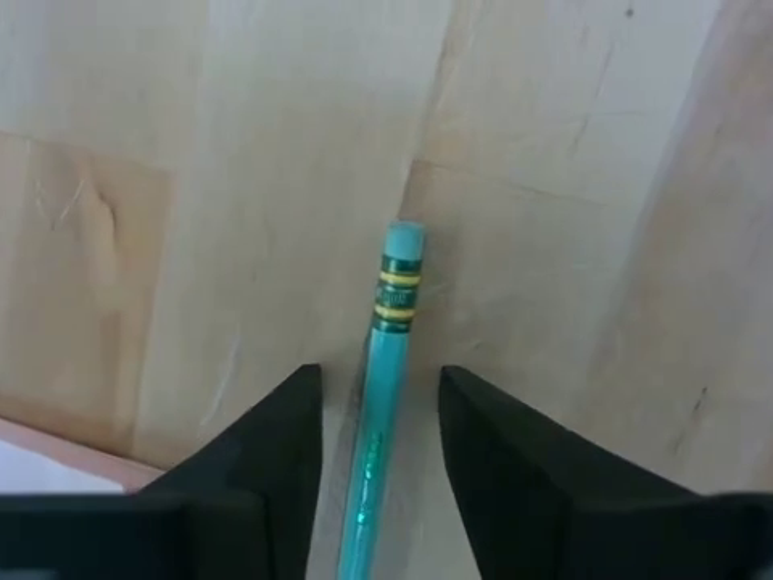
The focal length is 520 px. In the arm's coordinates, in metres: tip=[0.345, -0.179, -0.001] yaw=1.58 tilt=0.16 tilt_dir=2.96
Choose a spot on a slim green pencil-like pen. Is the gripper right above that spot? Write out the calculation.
Slim green pencil-like pen: pixel (379, 421)
Going straight down, the gripper lands at: (381, 386)
Offset right in the picture ≈ 0.000 m
Offset up in the picture ≈ -0.008 m
Picture right, in the arm's axes = (cos(yaw), sin(yaw)) = (cos(1.58), sin(1.58)) = (-0.009, 1.000)
Picture up, in the arm's axes = (-sin(yaw), cos(yaw)) = (-1.000, -0.009)
Move = offset right · picture right + offset up · picture up = 0.000 · (-0.009, 1.000) + (-0.008) · (-1.000, -0.009) = (0.008, 0.000) m
Target = tip + move = (0.345, -0.179) + (0.008, 0.000) = (0.353, -0.179) m
Distance to move = √(0.008² + 0.000²) = 0.008 m
Lined up (within 0.02 m)? 0.008 < 0.02, so yes
